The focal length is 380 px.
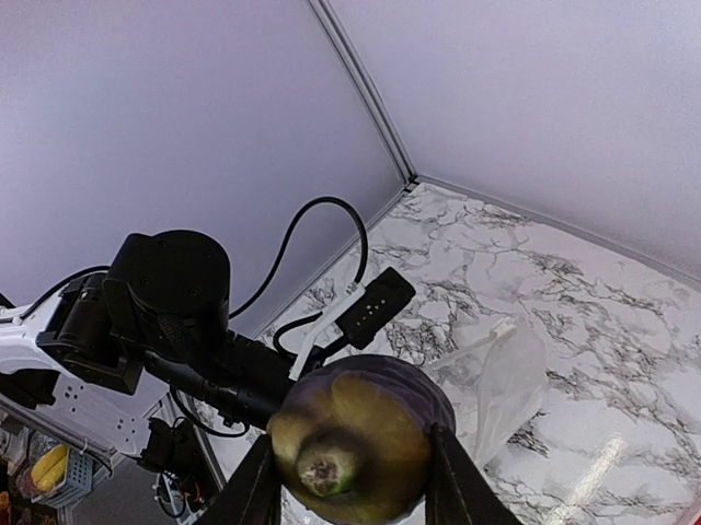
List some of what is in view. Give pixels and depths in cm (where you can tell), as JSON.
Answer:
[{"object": "bag", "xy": [504, 383]}, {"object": "eggplant", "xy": [356, 432], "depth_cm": 8.0}]

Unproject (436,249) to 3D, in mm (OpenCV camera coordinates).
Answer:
(176, -18, 685)

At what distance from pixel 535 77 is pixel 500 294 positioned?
0.33 metres

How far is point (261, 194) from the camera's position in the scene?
2.417ft

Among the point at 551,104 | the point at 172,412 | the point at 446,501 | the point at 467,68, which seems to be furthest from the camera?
the point at 172,412

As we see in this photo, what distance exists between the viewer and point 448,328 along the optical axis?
562 millimetres

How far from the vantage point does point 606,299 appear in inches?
17.82

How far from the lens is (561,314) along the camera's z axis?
0.48m

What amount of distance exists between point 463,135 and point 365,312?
540mm

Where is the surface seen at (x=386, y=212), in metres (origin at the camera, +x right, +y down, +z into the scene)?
(0.103, -0.108, 0.858)

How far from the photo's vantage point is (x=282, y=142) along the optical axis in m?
0.72

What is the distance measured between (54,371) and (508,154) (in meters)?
0.76

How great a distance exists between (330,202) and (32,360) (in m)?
0.67

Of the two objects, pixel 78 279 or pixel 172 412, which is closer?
pixel 78 279

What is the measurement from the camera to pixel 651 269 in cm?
43.5

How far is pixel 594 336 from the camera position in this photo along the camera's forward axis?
0.43 m

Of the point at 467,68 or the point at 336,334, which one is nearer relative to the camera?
the point at 336,334

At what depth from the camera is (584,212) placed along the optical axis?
0.53m
